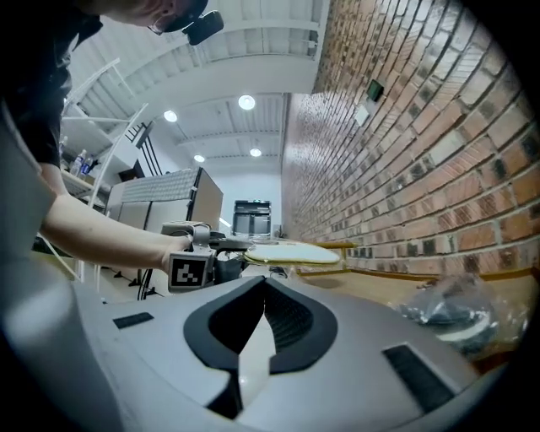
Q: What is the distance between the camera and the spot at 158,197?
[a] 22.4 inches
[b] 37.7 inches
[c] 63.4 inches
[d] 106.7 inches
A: [c] 63.4 inches
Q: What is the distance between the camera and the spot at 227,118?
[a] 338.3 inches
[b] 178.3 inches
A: [b] 178.3 inches
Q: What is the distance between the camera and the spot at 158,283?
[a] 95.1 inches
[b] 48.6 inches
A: [b] 48.6 inches
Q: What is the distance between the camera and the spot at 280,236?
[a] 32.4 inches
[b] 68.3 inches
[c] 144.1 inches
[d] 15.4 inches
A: [c] 144.1 inches
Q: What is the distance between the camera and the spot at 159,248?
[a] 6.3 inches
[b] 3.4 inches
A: [a] 6.3 inches
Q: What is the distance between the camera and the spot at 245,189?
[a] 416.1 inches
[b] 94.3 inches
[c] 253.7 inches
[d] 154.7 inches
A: [c] 253.7 inches
